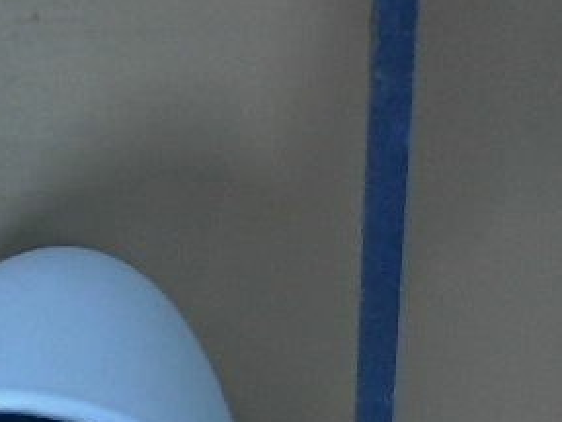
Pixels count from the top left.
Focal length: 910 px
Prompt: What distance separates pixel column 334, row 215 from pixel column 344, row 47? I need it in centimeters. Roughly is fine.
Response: My estimate is 4 centimeters.

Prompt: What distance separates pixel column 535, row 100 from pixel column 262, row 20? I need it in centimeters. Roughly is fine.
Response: My estimate is 7 centimeters.

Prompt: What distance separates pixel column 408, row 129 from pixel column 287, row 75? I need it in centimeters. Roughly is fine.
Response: My estimate is 3 centimeters.

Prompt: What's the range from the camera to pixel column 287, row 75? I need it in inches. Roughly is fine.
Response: That's 8 inches.

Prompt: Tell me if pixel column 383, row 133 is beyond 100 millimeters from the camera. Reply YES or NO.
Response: YES

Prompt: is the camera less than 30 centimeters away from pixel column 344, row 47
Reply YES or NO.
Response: YES

